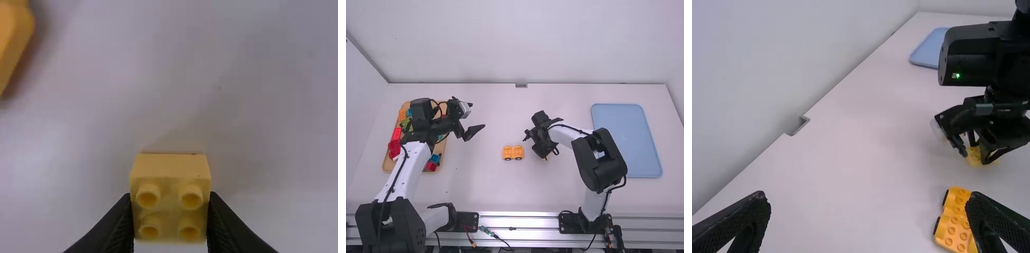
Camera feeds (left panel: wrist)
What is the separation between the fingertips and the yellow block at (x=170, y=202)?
approximately 1.6 centimetres
